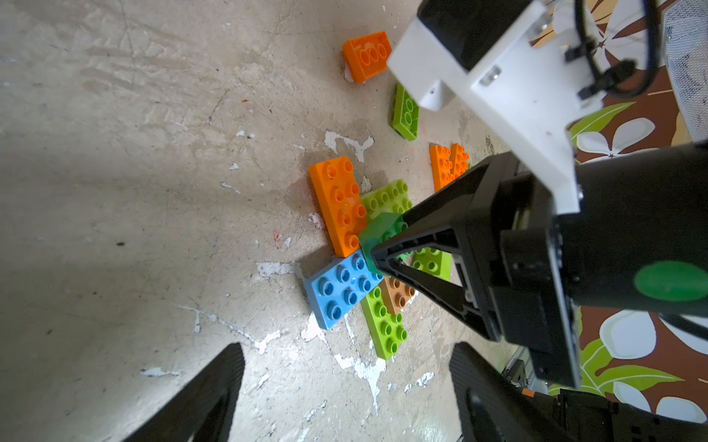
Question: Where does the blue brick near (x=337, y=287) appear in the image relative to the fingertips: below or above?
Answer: Above

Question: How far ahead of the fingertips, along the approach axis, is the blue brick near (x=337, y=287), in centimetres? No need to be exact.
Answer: 7

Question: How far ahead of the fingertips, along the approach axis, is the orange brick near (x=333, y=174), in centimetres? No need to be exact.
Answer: 11

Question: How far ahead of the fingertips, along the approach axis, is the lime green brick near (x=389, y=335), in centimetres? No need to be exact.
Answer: 8

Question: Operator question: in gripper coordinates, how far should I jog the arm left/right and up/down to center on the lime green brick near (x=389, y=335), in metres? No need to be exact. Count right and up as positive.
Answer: [0.03, -0.09]

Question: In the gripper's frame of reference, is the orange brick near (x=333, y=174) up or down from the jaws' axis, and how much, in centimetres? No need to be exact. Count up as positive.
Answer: 3

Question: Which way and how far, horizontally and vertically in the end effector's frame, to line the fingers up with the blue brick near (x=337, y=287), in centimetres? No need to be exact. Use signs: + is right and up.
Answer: [-1, -3]

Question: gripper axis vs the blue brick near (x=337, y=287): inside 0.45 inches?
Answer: No

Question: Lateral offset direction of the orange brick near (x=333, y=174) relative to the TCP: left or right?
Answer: left

